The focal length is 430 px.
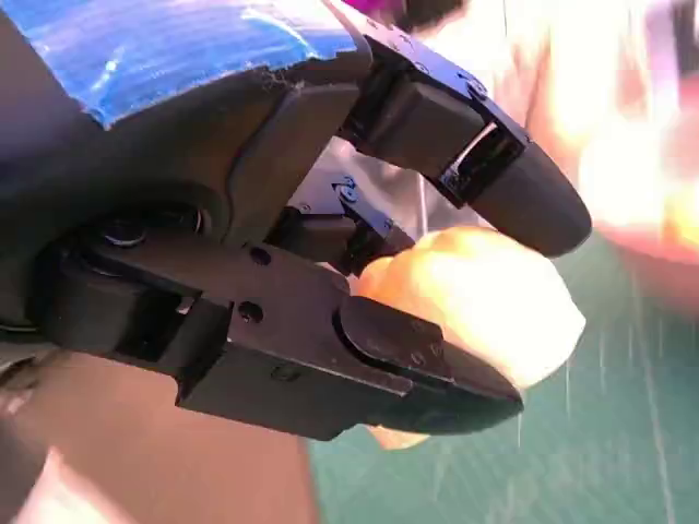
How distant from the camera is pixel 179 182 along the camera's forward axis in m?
0.062

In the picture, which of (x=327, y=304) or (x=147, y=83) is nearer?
(x=147, y=83)

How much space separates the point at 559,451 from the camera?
9.77 inches

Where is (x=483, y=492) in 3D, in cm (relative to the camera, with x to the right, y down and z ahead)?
(7.9, 13.4, 24.9)

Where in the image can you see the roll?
(481, 300)

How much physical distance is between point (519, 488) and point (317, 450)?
0.503ft

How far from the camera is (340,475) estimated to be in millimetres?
305

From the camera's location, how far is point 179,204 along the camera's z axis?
0.065 meters

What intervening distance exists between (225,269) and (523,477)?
0.814 feet

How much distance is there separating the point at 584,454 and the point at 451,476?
78 mm

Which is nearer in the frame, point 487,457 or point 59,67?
point 59,67

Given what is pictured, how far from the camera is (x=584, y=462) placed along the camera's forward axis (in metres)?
0.237

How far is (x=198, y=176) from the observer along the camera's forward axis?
6.3 centimetres

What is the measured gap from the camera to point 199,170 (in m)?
0.063

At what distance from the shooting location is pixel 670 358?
0.865 feet

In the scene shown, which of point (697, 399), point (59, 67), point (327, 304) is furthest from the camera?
point (697, 399)

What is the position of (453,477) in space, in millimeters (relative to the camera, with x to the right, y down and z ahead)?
(66, 132, 265)

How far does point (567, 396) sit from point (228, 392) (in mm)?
270
